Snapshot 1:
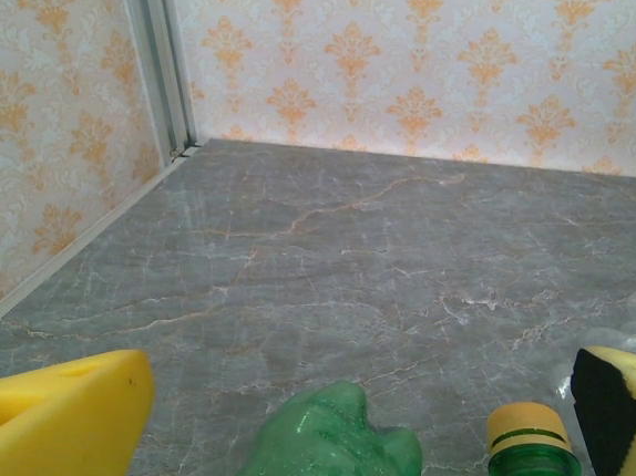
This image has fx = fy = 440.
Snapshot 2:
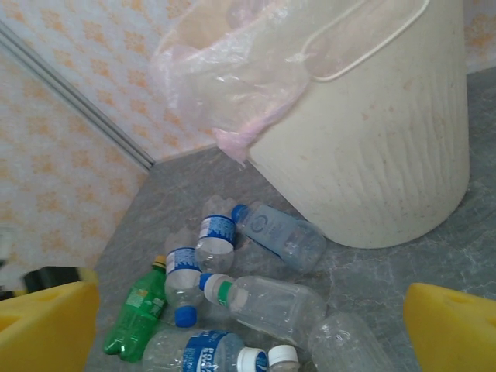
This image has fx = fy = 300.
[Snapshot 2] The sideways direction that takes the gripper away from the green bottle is right.
